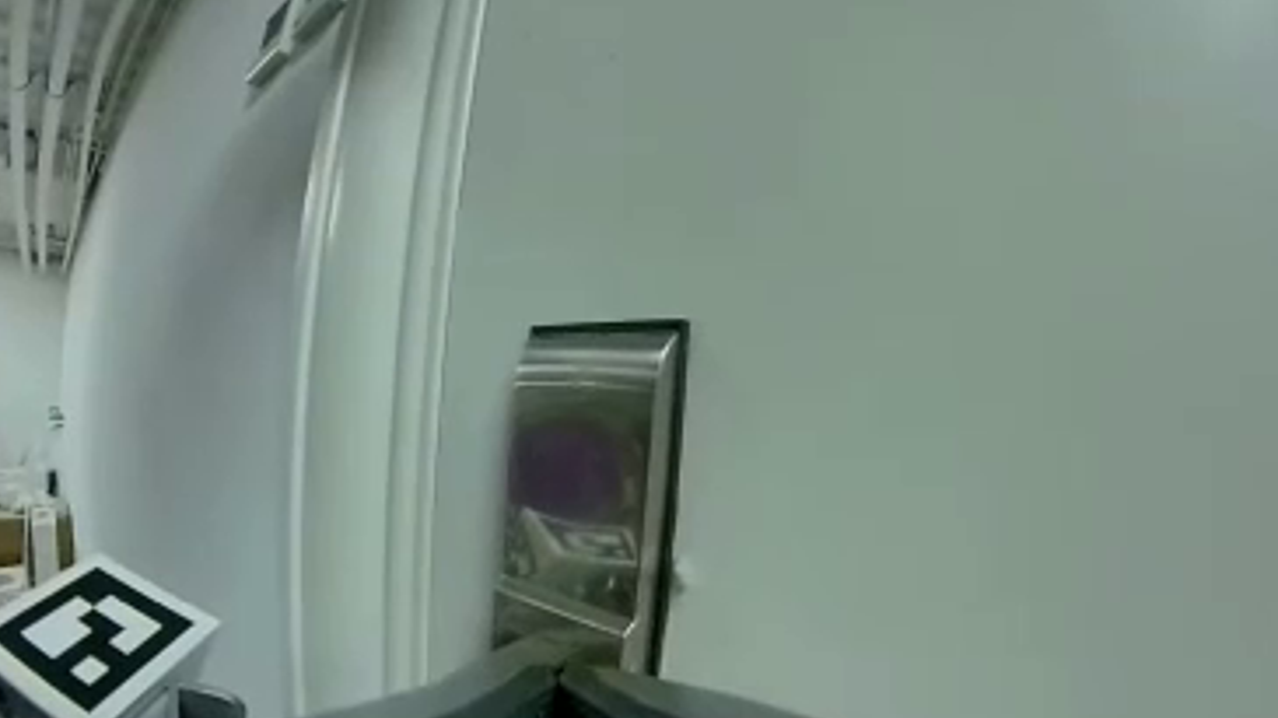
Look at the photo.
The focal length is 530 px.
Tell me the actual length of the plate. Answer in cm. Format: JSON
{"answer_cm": 11.6}
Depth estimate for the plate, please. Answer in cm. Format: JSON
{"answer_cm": 18.5}
